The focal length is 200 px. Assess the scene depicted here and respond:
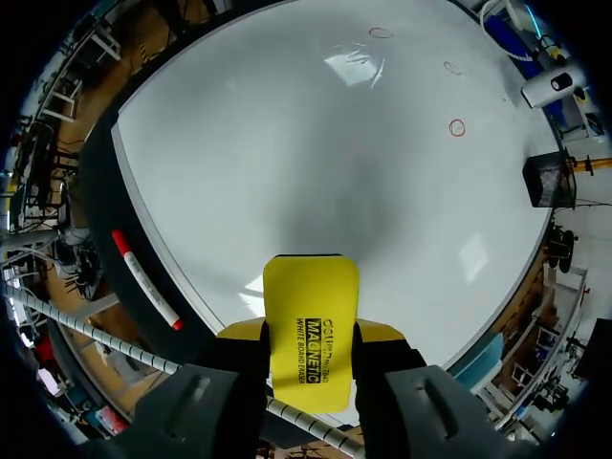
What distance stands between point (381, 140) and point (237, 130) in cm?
13.5

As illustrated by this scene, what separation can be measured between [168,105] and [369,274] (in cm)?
29.1

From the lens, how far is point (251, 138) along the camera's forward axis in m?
0.16

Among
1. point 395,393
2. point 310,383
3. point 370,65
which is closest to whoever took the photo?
point 395,393

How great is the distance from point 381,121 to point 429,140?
2.27 inches

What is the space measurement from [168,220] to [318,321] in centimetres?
17.4

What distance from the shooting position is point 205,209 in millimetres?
166

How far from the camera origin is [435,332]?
18.3cm

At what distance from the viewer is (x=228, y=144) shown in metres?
0.16

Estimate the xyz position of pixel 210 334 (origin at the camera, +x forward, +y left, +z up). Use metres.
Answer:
(0.179, 0.108, -0.108)

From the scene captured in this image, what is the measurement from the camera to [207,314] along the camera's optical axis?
173mm

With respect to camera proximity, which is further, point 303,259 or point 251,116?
point 251,116

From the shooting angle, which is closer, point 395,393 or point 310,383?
point 395,393

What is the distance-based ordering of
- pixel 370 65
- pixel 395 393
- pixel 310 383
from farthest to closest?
pixel 370 65
pixel 310 383
pixel 395 393

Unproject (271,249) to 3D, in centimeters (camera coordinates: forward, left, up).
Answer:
(17.1, 3.4, -1.3)

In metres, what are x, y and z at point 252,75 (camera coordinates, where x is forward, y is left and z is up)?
(0.158, 0.062, 0.169)

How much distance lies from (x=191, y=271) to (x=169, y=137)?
0.478ft

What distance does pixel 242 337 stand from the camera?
7.7 cm

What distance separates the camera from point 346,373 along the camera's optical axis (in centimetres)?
8.7

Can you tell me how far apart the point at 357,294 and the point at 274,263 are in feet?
0.14

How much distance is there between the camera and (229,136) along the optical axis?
16.3cm

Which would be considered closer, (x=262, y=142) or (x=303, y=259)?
(x=303, y=259)

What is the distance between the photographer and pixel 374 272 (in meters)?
0.17
